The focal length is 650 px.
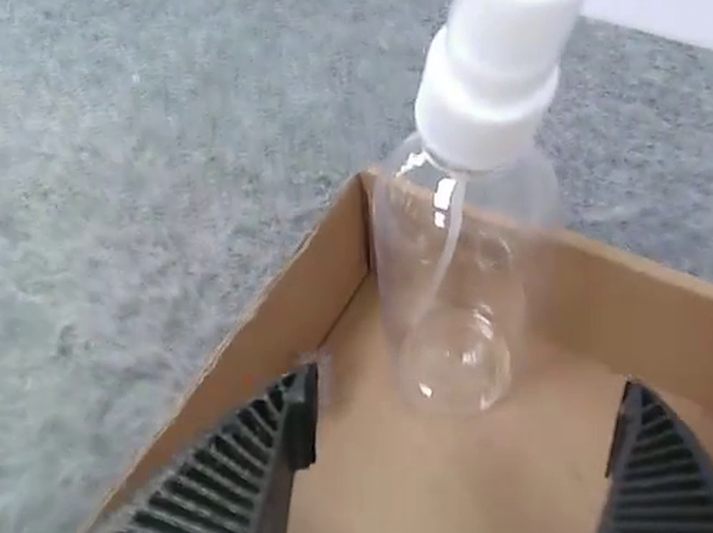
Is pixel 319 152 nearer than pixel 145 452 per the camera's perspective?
No

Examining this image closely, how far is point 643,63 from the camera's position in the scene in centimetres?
29.9

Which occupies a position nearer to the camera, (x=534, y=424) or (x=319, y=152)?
(x=534, y=424)

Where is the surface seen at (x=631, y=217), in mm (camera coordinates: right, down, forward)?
(107, -19, 247)

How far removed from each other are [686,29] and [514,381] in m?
0.20

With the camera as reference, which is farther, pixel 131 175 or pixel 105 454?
pixel 131 175

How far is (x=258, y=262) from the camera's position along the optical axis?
0.25 metres

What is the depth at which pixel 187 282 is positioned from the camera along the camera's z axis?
0.25 metres

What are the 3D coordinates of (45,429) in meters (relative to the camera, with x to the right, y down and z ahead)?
(-0.102, 0.053, 0.219)

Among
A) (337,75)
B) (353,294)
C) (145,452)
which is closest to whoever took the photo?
(145,452)

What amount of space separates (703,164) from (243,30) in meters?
0.23

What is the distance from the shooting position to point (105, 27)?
0.35 metres

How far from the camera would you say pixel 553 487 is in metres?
0.19

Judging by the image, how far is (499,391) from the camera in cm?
20.5

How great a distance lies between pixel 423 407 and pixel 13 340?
14.8 cm

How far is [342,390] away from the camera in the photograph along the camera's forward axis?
21.7cm

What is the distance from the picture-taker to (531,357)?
0.22 metres

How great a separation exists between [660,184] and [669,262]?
0.131 ft

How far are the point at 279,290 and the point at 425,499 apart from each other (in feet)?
0.25

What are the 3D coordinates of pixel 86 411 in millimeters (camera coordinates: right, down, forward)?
(-89, 48, 222)

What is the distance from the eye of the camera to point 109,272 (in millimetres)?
252

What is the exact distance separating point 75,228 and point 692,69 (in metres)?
0.28

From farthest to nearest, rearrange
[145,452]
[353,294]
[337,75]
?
[337,75], [353,294], [145,452]
